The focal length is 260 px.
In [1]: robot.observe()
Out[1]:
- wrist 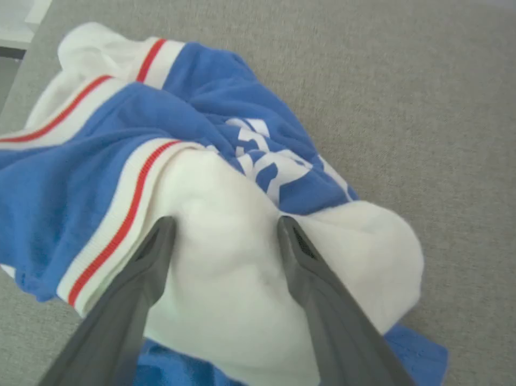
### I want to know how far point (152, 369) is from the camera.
4.8 inches.

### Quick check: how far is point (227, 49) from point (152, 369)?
8.1 inches.

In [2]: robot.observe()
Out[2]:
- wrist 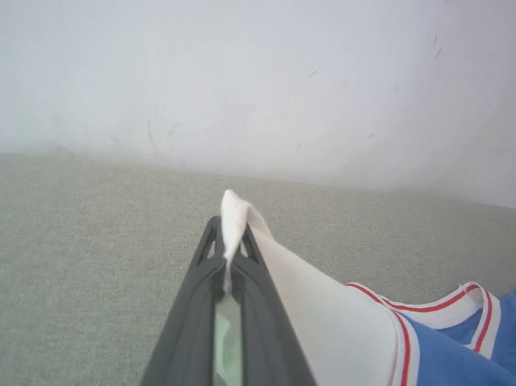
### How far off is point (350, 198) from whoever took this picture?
15.0 inches.

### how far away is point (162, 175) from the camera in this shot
12.4 inches.

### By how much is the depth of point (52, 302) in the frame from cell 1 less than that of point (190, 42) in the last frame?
7.8 inches.

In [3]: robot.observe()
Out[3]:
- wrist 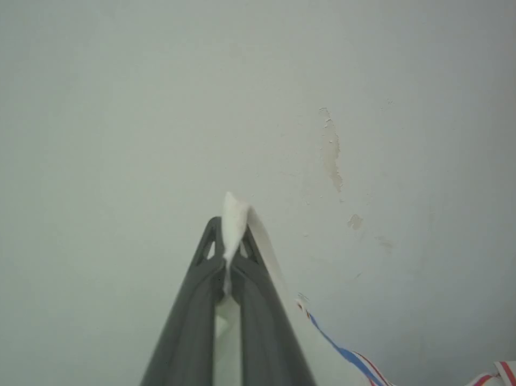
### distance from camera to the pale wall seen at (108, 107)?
11.2 inches.

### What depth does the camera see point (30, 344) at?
9.7 inches.

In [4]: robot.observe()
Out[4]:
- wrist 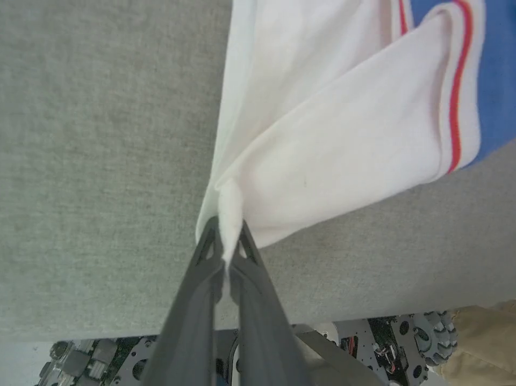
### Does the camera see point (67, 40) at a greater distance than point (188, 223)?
No.

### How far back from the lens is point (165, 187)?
3.8 inches.

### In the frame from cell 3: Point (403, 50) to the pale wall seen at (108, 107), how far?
13.6 inches.

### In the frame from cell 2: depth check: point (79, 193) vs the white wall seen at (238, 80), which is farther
The white wall seen at (238, 80).

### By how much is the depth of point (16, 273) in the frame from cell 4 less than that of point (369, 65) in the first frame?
4.5 inches.

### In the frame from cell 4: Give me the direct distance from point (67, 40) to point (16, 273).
3.2 inches.

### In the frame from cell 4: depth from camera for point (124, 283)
4.0 inches.

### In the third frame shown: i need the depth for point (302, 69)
12.1 inches.

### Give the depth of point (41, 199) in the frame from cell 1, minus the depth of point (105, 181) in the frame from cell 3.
-7.4 inches.

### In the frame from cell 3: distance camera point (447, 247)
12.4 inches.

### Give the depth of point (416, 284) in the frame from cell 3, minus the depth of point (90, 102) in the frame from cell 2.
-2.9 inches.

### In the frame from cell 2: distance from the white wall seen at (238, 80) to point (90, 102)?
9.1 inches.

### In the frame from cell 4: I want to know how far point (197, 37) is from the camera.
3.5 inches.

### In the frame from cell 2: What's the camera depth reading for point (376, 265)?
11.5 inches.

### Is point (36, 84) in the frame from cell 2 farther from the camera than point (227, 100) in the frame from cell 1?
Yes.

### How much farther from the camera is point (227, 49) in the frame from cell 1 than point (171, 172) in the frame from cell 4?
3.8 inches.

